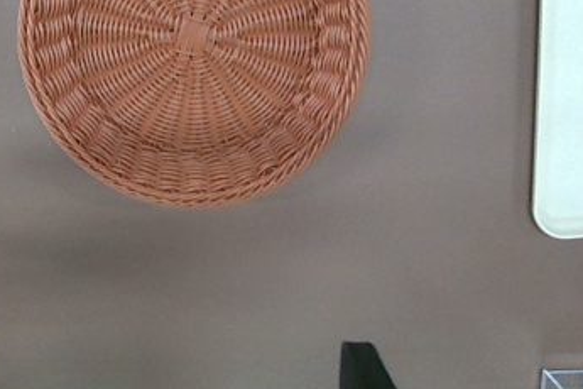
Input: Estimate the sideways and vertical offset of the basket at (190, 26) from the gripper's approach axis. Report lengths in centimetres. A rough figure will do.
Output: right 1 cm, up 8 cm
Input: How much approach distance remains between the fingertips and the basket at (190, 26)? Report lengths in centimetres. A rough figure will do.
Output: about 44 cm
